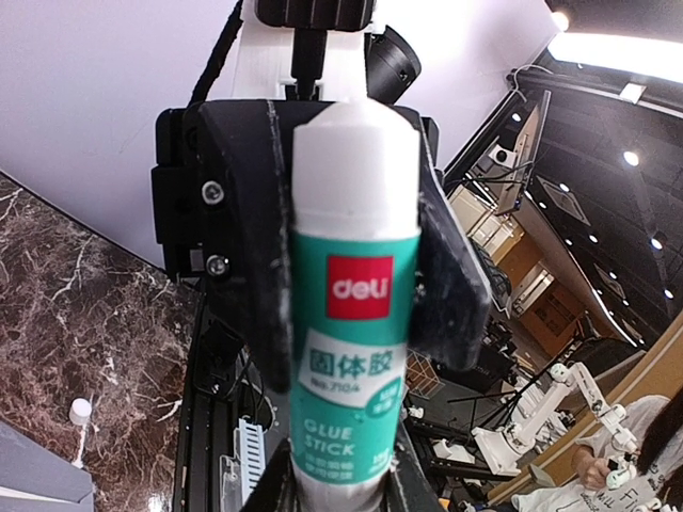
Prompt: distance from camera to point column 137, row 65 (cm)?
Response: Looks like 51.4 cm.

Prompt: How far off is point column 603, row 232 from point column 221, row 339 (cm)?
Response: I'd say 502.3 cm.

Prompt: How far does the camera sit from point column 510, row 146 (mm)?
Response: Maybe 695 mm.

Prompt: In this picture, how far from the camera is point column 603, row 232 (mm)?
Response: Roughly 3887 mm.

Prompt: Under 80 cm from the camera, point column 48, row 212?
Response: yes

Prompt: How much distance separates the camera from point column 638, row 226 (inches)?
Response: I'd say 119.8 in.

